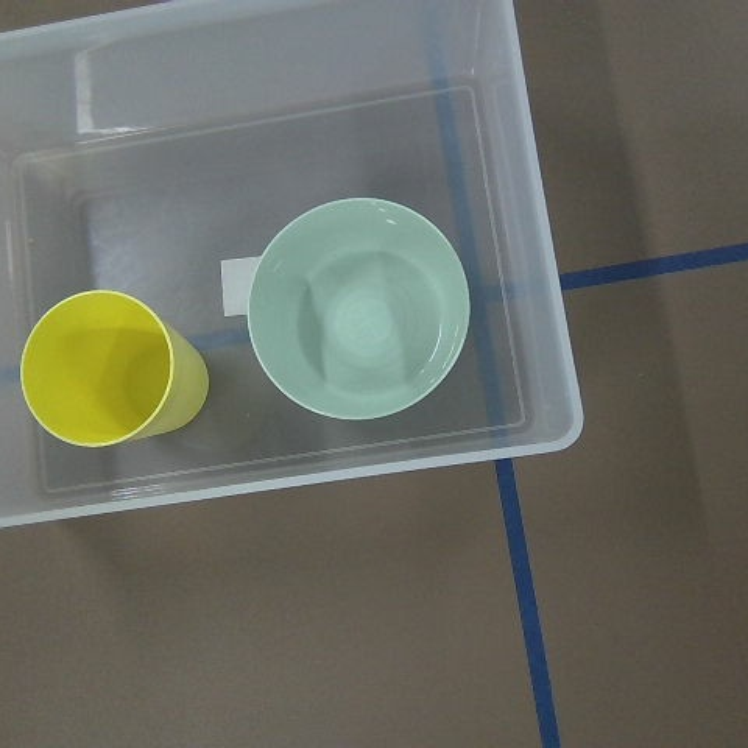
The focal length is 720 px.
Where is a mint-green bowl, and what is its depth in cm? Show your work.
Location: (360, 306)
Edges: (246, 309), (469, 309)
Apparent span = 469 − 246 = 223 px
Physical span ≈ 12.1 cm
Depth = focal length × physical span / apparent span = 720 × 12.1 / 223 = 39.1 cm
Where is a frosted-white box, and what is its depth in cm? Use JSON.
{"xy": [544, 312], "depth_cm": 34.4}
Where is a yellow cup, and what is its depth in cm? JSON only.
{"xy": [108, 370], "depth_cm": 42.0}
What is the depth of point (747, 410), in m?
0.411
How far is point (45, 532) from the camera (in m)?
0.431
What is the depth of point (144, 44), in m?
0.374
